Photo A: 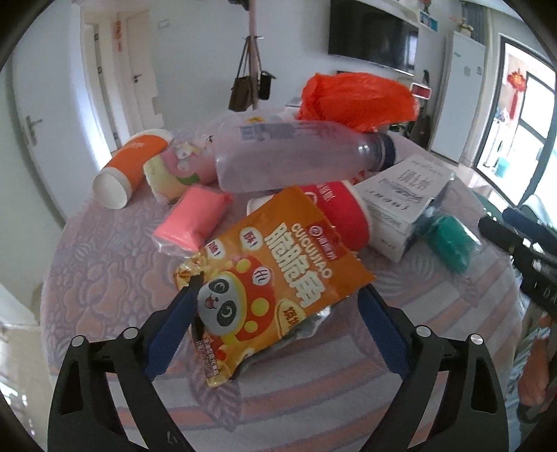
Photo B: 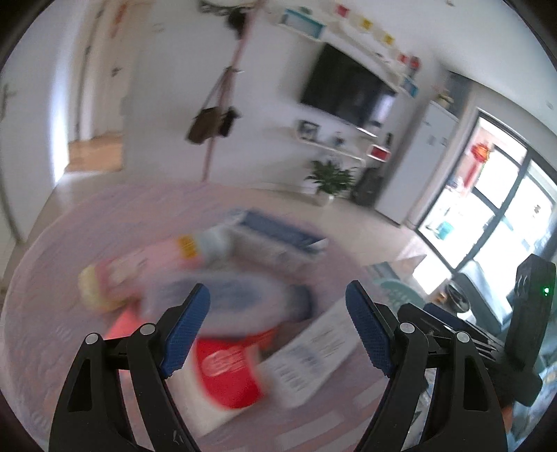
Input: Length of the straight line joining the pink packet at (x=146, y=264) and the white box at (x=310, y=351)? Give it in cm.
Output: 16.7 cm
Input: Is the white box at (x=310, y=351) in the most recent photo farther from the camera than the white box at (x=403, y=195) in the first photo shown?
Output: Yes
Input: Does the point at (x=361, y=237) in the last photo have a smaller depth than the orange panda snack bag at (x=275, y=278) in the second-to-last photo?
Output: No
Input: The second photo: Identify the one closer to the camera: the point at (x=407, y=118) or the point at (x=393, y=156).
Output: The point at (x=407, y=118)
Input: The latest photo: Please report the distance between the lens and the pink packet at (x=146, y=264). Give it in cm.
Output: 16.7 cm
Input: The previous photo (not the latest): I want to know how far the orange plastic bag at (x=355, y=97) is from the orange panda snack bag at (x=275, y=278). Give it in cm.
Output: 14.7 cm
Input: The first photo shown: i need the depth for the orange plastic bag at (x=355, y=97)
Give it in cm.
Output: 13.8 cm
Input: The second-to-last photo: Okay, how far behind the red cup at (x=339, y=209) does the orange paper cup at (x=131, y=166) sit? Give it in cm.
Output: 6.7 cm
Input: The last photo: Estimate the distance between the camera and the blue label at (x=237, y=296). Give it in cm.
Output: 16.1 cm
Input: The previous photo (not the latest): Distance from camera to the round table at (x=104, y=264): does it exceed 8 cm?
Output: Yes
